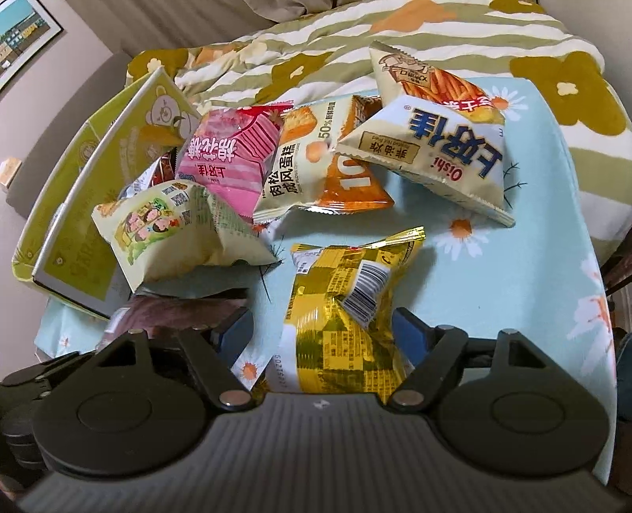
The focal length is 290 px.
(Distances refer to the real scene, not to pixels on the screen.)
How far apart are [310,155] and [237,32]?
4.965 ft

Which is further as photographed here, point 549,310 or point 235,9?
point 235,9

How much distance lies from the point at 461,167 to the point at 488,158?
1.7cm

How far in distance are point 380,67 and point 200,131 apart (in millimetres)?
170

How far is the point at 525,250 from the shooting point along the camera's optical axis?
14.9 cm

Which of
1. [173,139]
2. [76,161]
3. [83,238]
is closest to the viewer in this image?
[83,238]

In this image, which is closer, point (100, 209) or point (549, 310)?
point (549, 310)

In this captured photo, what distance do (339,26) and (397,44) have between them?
305 millimetres

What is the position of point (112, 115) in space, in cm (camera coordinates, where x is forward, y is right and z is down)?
(37.1, -35.2, -22.0)

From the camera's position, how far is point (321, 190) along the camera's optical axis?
0.190 m

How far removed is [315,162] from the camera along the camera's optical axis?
0.598 ft

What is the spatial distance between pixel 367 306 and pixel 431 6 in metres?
0.974

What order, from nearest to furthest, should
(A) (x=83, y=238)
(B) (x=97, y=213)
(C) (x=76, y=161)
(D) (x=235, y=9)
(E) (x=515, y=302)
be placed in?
(E) (x=515, y=302), (B) (x=97, y=213), (A) (x=83, y=238), (C) (x=76, y=161), (D) (x=235, y=9)

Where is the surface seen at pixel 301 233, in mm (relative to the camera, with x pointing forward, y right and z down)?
(225, -14, -9)

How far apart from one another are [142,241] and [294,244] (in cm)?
11.0

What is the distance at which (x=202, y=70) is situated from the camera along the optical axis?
0.960m

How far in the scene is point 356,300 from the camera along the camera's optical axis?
12.1cm

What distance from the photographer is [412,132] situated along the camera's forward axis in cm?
13.7

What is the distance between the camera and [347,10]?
0.787 m

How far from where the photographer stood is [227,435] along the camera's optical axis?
45mm

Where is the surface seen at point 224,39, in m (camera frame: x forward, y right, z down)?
(1.234, -0.513, -1.102)

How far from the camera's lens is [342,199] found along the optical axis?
0.187 m

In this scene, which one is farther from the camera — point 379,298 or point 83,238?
point 83,238
